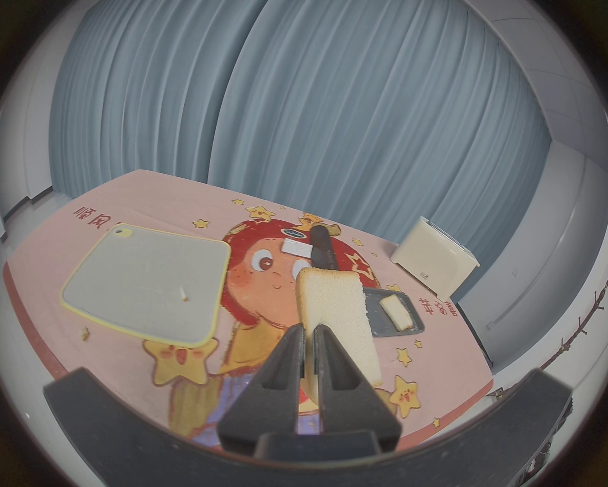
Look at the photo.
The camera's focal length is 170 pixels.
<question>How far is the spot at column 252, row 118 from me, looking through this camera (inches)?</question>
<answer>Around 30.0 inches</answer>
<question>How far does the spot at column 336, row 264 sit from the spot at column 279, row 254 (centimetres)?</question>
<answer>Around 12.6 centimetres</answer>
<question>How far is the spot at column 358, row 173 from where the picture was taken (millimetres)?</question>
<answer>Around 951 millimetres</answer>
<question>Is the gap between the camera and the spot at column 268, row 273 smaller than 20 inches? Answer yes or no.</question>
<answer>Yes</answer>
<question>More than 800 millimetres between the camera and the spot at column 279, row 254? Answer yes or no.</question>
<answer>No</answer>
